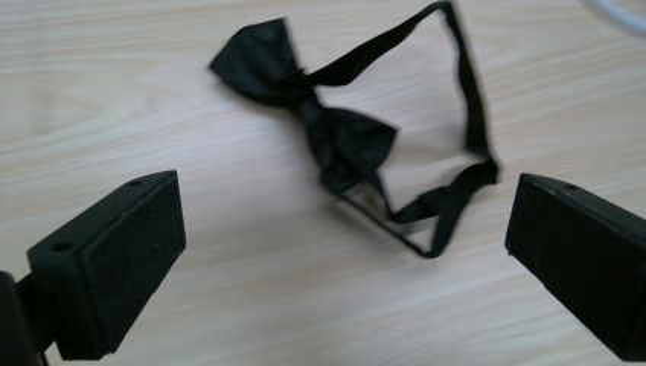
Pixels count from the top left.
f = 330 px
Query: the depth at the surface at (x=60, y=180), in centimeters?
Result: The depth is 15.9 centimeters.
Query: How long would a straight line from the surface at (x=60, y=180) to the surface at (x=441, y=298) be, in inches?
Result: It's about 7.8 inches.
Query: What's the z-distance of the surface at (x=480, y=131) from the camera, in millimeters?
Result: It's roughly 180 millimeters from the lens.
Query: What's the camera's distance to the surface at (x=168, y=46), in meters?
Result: Maybe 0.182 meters.
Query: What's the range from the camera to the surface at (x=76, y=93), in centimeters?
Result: Looks like 17.0 centimeters.
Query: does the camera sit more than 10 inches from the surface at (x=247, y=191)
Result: no
